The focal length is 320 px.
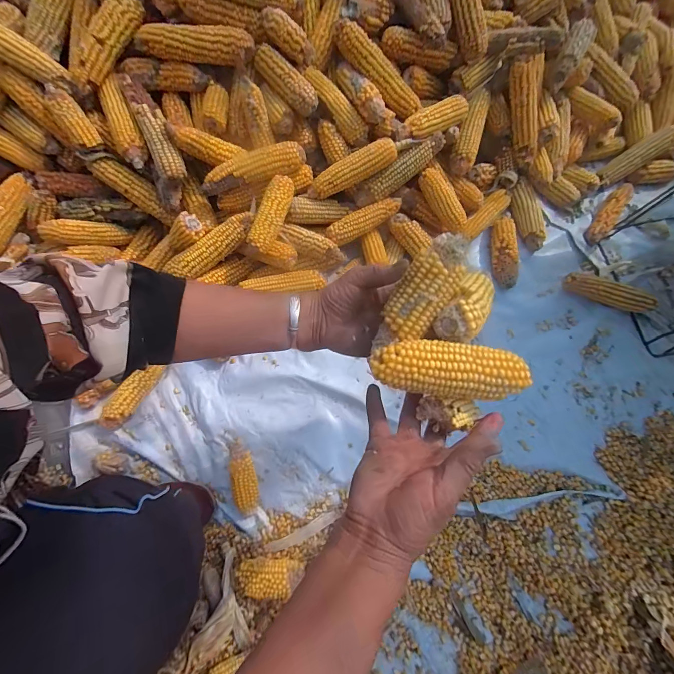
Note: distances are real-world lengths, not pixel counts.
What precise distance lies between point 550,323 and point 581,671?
0.561m

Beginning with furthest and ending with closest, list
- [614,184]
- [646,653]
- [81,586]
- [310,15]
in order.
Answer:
[614,184] → [310,15] → [646,653] → [81,586]

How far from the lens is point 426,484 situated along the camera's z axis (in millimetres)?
235

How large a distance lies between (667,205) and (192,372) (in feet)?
3.722

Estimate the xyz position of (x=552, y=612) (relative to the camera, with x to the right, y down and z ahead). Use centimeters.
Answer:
(34.1, 43.6, 51.1)

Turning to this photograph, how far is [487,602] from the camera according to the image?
1.754ft

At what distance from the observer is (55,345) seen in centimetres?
21.7

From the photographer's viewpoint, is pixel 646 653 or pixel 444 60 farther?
pixel 444 60

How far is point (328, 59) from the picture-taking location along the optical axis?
620 millimetres

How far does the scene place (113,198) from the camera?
628 millimetres

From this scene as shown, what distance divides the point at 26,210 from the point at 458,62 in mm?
875

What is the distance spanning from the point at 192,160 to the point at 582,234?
0.841 metres

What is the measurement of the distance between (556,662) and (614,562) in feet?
0.579

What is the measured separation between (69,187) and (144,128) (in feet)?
0.672

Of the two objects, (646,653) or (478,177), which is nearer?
(646,653)

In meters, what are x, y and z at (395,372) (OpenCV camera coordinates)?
(0.050, 0.030, 0.273)

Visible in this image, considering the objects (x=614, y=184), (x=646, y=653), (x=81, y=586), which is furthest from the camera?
(x=614, y=184)

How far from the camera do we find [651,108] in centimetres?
76.4

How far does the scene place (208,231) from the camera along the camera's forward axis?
1.963ft

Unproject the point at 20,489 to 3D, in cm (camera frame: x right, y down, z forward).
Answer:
(-22.0, 10.6, 22.5)

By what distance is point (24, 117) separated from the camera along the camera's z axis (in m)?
0.559

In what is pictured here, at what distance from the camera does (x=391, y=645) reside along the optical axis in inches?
20.64
